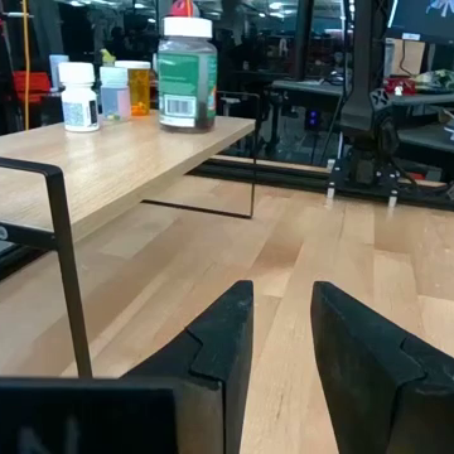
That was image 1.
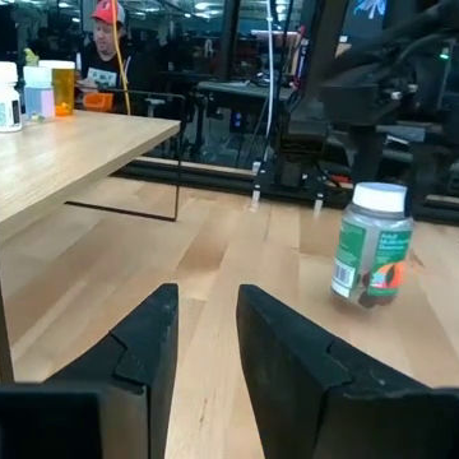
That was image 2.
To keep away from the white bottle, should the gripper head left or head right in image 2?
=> right
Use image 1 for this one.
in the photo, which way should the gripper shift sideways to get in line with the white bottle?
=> left
